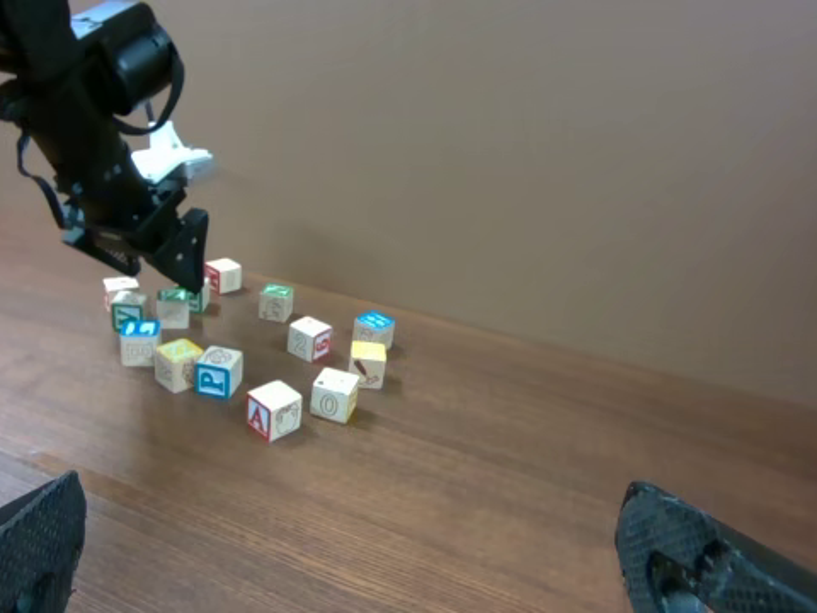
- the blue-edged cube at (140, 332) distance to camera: 47 cm
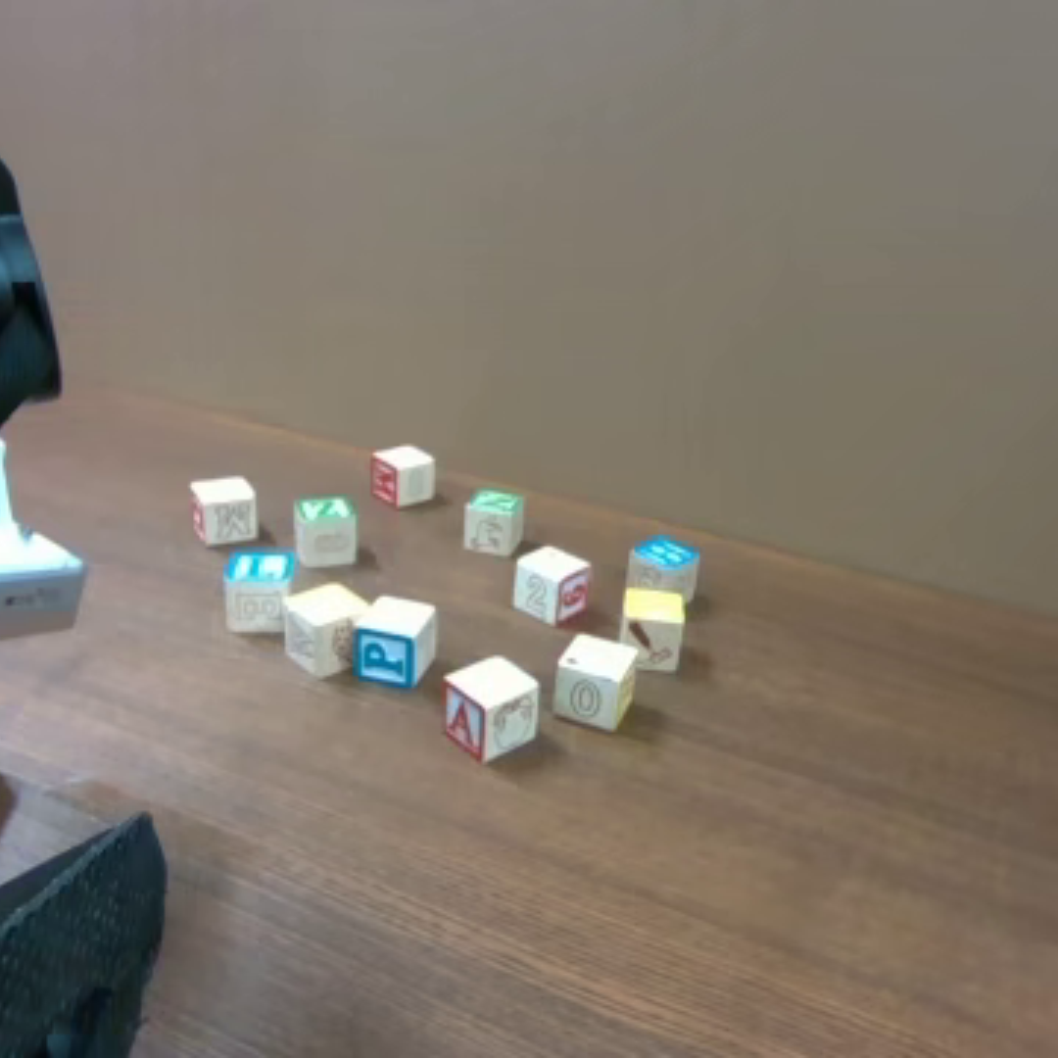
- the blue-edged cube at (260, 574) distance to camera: 47 cm
